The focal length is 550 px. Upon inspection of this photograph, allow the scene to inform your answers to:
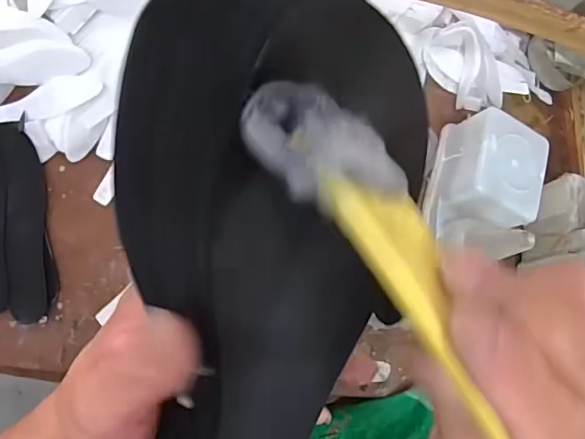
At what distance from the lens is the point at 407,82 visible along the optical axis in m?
0.17

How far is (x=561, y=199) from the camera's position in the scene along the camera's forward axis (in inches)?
25.94

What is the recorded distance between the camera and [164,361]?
15.1cm

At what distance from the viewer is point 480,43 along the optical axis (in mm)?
693

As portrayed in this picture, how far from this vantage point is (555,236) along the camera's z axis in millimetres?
658

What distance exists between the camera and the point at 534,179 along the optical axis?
62.2 cm

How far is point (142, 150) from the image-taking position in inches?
5.35

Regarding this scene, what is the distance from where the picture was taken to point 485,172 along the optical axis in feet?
1.98
